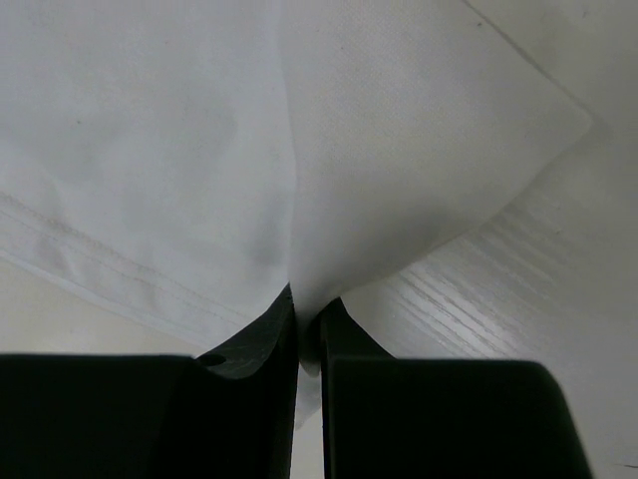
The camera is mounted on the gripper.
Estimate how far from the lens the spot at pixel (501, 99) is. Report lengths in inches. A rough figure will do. 4 inches
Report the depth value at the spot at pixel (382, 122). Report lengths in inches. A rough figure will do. 5 inches
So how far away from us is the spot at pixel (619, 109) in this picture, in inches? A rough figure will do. 4 inches
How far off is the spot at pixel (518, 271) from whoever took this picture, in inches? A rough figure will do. 5 inches
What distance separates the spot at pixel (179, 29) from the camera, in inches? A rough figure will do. 5 inches
